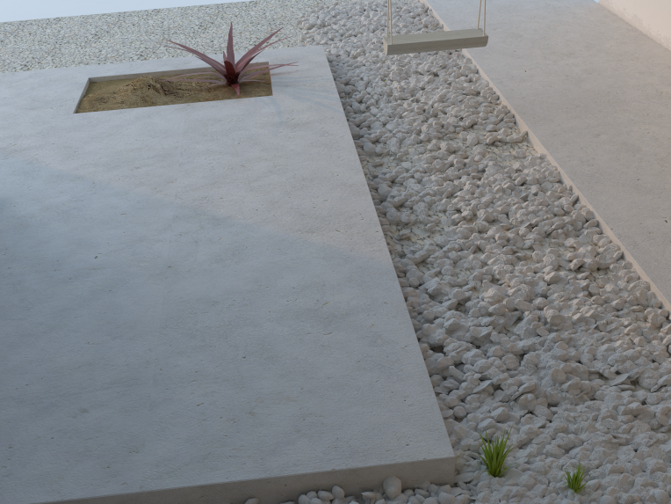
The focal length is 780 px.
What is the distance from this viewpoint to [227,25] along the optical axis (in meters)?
5.62

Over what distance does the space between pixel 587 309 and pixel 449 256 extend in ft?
1.79

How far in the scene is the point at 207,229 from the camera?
2.90m

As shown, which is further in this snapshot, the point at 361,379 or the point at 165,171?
the point at 165,171

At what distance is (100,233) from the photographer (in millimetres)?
2911

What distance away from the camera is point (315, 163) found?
334cm

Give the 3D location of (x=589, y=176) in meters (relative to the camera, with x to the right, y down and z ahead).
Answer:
(1.04, -0.31, 3.24)

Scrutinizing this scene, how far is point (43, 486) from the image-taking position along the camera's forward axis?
185 cm

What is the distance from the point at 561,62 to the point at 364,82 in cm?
110

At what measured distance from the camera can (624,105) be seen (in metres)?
3.86

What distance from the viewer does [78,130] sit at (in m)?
3.79

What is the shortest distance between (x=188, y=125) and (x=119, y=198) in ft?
2.47

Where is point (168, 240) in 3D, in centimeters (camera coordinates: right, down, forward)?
(-61, -4, 284)

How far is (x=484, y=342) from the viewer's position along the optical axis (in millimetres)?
2385

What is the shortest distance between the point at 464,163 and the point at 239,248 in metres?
1.19

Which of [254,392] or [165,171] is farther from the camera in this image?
[165,171]

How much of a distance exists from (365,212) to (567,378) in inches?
41.4

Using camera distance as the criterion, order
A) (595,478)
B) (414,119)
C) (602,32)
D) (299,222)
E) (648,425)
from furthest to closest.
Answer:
(602,32) > (414,119) > (299,222) > (648,425) > (595,478)

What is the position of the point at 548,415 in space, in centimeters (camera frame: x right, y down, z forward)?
(58, 45, 210)

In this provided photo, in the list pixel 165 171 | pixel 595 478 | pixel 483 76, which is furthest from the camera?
pixel 483 76

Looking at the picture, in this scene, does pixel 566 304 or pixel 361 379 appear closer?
pixel 361 379

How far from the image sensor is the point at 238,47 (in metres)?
5.17

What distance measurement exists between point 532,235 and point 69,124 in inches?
91.3
